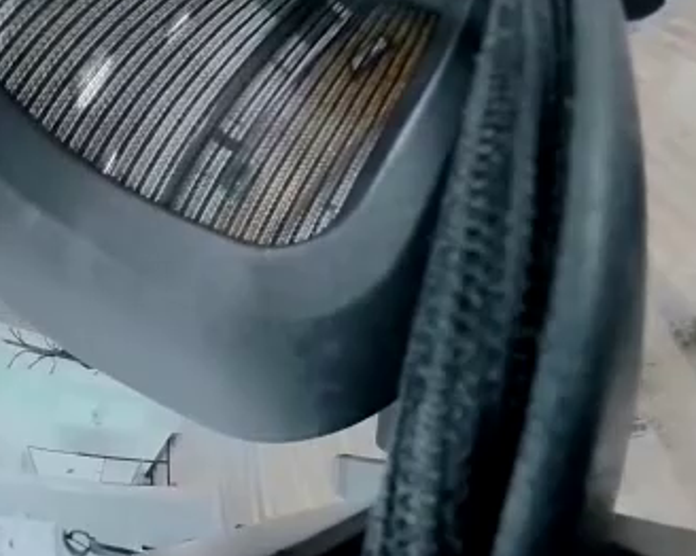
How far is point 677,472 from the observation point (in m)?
0.415

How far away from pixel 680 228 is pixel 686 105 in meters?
0.616

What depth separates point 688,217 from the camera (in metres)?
0.641

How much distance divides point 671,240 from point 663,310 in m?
0.241

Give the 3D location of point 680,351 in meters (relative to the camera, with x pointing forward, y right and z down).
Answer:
(0.537, 0.870, 0.156)

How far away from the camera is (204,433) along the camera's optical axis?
112.42 inches

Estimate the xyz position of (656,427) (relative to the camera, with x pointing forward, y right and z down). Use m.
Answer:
(0.507, 0.783, 0.366)

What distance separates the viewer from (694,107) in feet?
2.384

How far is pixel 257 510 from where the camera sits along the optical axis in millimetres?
1808

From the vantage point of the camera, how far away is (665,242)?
0.673 metres

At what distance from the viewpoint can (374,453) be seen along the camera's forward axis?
4.205ft

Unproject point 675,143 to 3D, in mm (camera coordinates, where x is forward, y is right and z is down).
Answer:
(749, 1094, -573)

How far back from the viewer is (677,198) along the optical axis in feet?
2.252

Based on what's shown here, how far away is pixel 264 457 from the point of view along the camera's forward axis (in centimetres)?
195.7
